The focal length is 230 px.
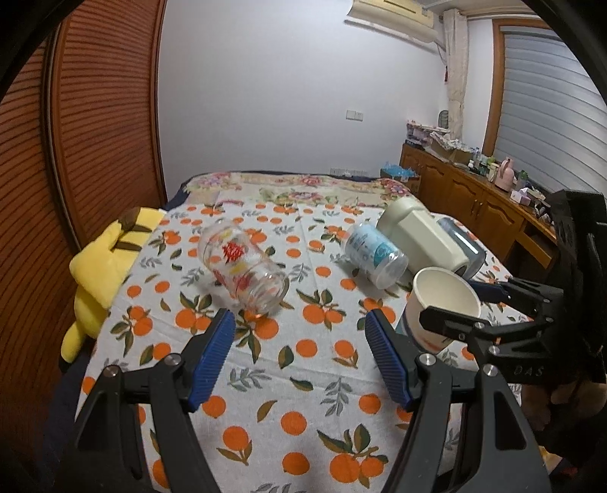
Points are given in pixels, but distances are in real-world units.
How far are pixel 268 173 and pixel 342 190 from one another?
484 millimetres

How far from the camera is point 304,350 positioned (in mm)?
210

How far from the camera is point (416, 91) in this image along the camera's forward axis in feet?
5.783

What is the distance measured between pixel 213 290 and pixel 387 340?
0.220 m

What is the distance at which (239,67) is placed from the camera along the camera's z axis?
1483mm

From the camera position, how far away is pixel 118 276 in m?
0.358

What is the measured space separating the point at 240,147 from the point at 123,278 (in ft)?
6.189

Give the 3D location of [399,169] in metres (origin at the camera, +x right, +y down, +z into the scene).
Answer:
(0.902, -0.766, 1.938)

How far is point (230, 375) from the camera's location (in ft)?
0.587

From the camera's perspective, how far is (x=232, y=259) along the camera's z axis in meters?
0.226

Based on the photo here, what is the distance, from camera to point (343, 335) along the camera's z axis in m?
0.228

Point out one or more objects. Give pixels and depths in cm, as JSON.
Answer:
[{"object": "yellow plush", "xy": [104, 266], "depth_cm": 34.9}]

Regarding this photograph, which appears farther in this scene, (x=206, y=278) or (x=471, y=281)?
(x=206, y=278)

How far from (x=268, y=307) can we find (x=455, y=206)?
5.884 ft

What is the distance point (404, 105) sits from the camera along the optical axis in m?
1.855

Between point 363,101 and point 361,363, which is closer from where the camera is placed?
point 361,363

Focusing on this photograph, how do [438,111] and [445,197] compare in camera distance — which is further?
[438,111]

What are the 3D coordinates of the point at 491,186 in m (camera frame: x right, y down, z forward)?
(1.352, -0.469, 1.202)
